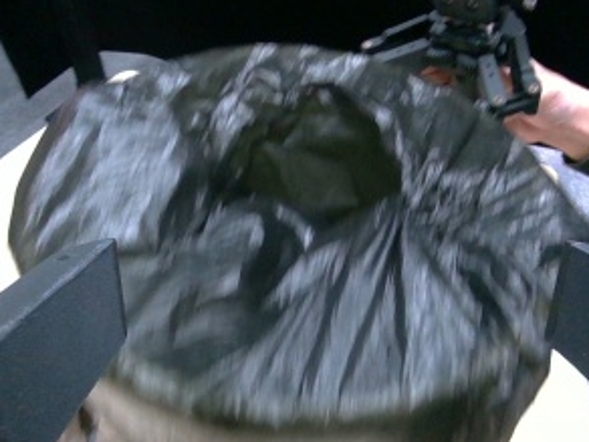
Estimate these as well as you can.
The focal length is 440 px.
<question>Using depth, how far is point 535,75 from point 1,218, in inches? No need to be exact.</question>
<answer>Around 19 inches, point to point.</answer>
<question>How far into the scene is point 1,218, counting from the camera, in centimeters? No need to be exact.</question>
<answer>Looks like 42 centimeters.</answer>
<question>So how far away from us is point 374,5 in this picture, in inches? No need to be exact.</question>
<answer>The depth is 46 inches.</answer>
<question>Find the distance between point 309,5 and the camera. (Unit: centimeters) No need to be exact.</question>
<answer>It's roughly 125 centimeters from the lens.</answer>
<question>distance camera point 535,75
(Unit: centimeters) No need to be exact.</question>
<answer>Looks like 29 centimeters.</answer>
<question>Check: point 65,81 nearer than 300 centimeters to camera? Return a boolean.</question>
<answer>True</answer>
